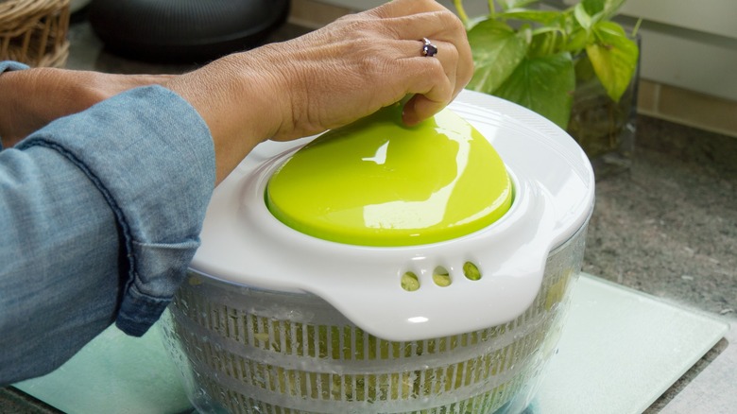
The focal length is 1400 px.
1. Set the gripper width for the rolled cuff at x=144, y=186: how wide is it?
a) 8.2 cm
b) 12.5 cm
b
2. Whats the length of the green lid at x=392, y=181
a) 27.6 cm
b) 7.9 cm
c) 14.8 cm
d) 4.3 cm
c
3. What's the grasp width for the green leaf at x=612, y=58?
a) 8.5 cm
b) 4.3 cm
b
4. Depth-wise, the green leaf at x=612, y=58 or the rolled cuff at x=144, y=186: which comes first?
a) the green leaf
b) the rolled cuff
b
5. Need depth of the green lid at x=392, y=181 from the camera.
a) 145.7 cm
b) 85.7 cm
b
